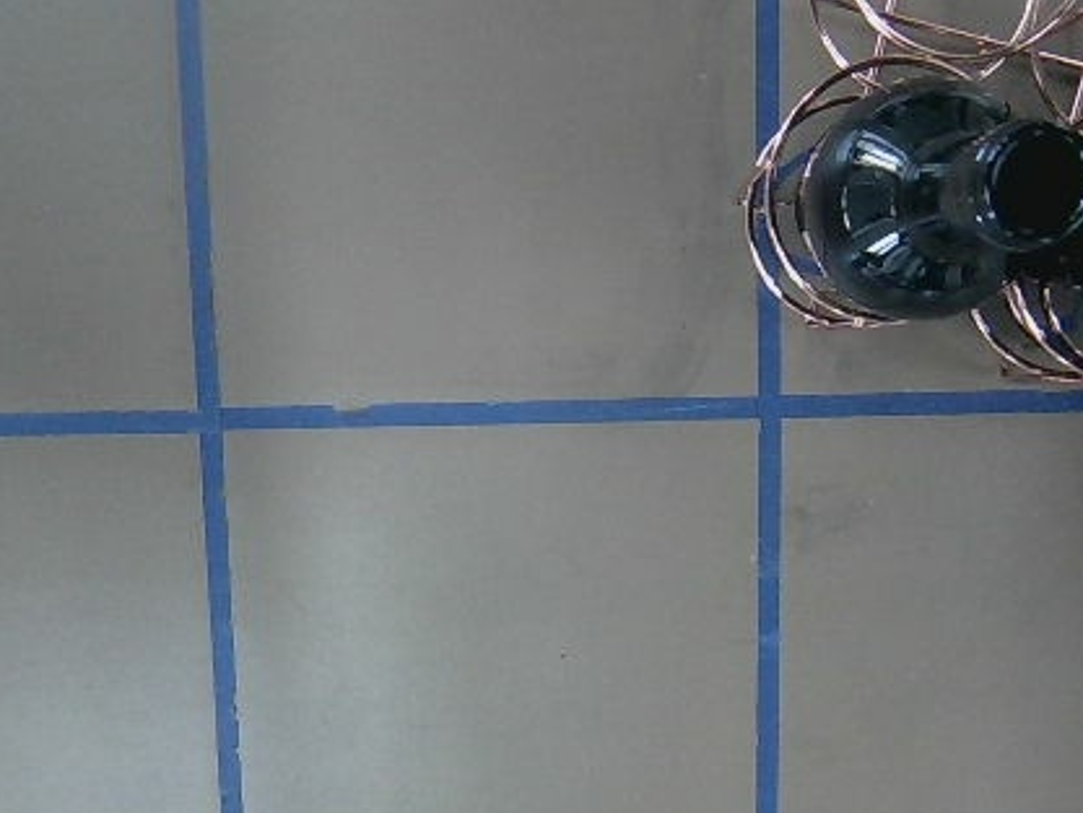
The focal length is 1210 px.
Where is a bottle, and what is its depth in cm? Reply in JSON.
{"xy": [928, 185], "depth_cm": 32.2}
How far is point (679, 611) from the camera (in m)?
0.539
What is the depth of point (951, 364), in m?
0.524
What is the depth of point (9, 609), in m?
0.539
